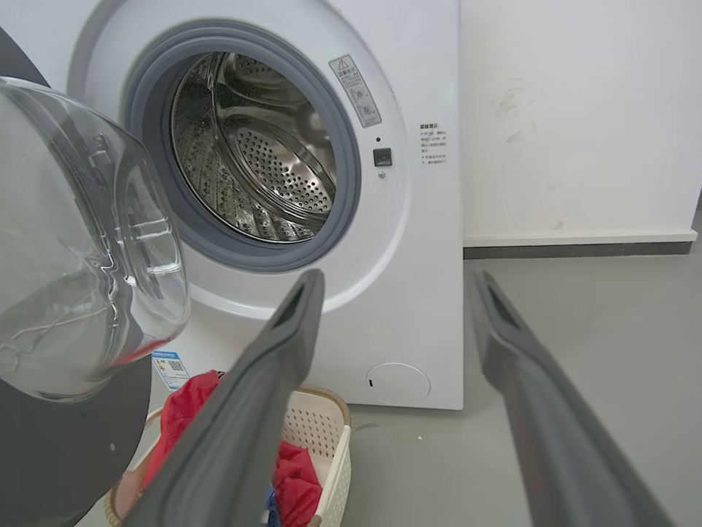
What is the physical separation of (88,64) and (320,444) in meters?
0.651

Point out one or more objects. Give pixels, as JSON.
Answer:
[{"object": "washing machine door", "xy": [34, 249]}]

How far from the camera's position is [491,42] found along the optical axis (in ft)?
2.753

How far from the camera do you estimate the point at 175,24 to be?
43.9 centimetres

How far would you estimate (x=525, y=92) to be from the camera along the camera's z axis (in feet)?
2.847

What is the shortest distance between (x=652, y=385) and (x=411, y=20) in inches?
29.51

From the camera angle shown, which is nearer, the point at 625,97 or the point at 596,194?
the point at 625,97

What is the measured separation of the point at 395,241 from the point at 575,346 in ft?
1.771

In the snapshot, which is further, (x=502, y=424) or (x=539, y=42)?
(x=539, y=42)

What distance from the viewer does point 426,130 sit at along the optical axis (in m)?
0.405

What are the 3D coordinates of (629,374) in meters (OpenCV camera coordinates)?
(0.547, 0.220, 0.655)

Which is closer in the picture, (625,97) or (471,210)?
(625,97)

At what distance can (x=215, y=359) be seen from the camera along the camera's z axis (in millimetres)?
712

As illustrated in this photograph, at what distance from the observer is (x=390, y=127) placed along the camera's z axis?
431 millimetres

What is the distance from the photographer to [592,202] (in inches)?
37.21

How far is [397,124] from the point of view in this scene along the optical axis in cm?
42.3

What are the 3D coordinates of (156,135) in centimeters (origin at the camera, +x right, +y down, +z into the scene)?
(-28.8, -19.0, 55.9)

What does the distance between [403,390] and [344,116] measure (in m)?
0.462
